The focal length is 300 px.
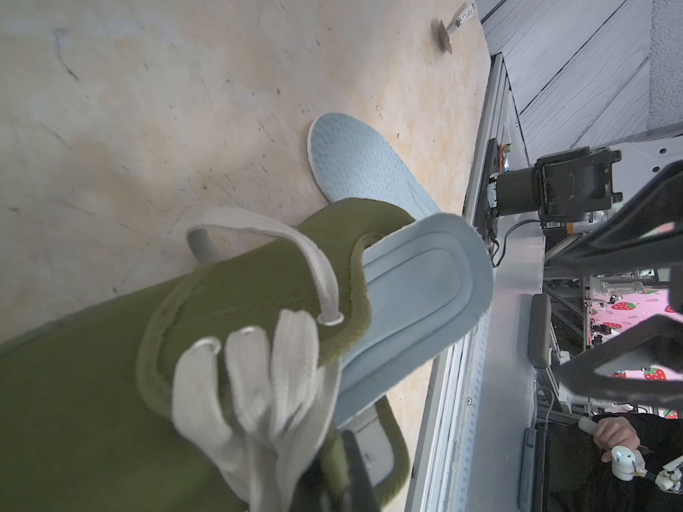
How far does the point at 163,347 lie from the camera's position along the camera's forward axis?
0.084 metres

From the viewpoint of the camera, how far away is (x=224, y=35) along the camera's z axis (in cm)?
15.5

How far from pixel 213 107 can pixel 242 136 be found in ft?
0.061

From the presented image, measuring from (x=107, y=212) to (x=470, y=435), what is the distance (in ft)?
1.429

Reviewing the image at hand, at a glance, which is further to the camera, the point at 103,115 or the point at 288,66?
the point at 288,66

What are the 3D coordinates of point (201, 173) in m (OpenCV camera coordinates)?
(-0.068, -0.037, 0.141)

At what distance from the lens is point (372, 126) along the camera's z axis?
0.848ft

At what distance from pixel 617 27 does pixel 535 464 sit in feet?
2.601

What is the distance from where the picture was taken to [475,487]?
37.8cm

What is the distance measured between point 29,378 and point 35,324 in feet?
0.061

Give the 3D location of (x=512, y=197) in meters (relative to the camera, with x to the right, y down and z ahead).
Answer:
(0.245, -0.078, 0.448)

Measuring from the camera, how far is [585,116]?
77.6 cm

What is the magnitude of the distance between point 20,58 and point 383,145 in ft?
0.723

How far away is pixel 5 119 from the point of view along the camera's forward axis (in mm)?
92

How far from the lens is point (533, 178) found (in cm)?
42.5

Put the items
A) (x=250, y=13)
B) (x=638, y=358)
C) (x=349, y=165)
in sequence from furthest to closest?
(x=349, y=165)
(x=250, y=13)
(x=638, y=358)

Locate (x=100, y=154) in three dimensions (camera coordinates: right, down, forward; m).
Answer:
(-0.093, -0.037, 0.111)

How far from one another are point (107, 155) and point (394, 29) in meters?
0.281

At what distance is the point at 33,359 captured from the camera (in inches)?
3.39

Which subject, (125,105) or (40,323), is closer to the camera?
(40,323)

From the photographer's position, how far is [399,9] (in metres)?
0.304

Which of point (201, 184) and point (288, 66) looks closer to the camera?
point (201, 184)

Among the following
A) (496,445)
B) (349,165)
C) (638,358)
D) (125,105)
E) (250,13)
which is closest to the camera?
(125,105)
